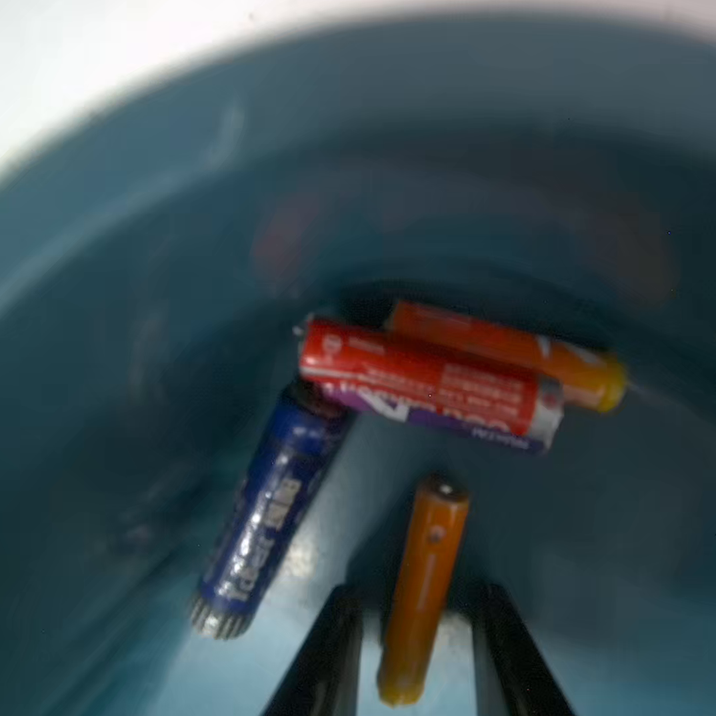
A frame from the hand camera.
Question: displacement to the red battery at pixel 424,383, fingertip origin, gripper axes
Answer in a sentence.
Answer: The fingertips need to go 3 millimetres right, 51 millimetres up and 1 millimetre forward.

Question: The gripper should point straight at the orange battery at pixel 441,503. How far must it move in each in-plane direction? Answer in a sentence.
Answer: Move 7 millimetres right and 26 millimetres up to align with the orange battery at pixel 441,503.

